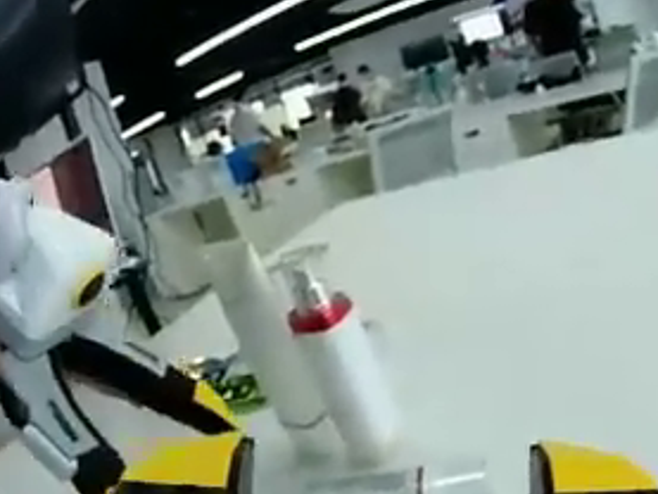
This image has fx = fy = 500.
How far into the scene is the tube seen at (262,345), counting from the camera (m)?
0.36
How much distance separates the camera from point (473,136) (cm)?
243
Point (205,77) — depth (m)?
5.17
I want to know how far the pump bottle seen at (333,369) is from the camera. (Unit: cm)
33
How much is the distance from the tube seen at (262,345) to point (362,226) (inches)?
29
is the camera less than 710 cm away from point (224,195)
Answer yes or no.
Yes
